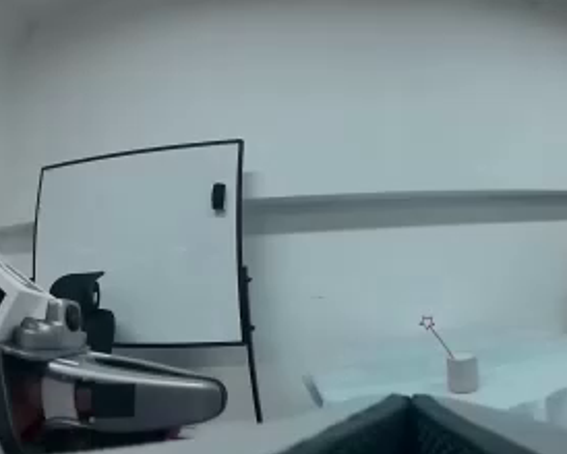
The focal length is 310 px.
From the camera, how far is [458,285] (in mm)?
1494

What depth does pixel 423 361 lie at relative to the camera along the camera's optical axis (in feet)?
3.28

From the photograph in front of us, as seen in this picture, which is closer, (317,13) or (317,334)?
(317,334)

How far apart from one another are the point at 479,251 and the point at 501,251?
5.86 inches

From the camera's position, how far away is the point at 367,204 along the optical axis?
1.67 m

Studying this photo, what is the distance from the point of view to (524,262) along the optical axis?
1424 mm

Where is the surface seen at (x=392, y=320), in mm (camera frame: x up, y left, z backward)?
(-501, -549, -1546)

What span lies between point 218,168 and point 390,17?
137.2 centimetres

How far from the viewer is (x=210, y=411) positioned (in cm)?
19.1

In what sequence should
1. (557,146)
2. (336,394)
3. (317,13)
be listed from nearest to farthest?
1. (336,394)
2. (557,146)
3. (317,13)

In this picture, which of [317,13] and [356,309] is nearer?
[356,309]

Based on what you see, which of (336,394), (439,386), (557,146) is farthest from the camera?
(557,146)

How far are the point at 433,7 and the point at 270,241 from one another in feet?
5.90

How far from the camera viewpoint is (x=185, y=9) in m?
1.98

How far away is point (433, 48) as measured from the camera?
5.218ft

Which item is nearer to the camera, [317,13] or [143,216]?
[143,216]

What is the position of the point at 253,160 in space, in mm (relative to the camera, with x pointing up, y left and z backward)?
(336, 159, -1667)

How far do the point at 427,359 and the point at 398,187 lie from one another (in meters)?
0.86

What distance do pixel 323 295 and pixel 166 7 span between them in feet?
7.05

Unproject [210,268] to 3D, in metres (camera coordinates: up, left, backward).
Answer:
(-0.180, 0.328, -1.462)

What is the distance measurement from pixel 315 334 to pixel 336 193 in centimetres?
74.2

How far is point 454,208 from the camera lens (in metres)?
1.56

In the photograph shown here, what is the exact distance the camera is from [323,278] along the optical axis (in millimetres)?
1655
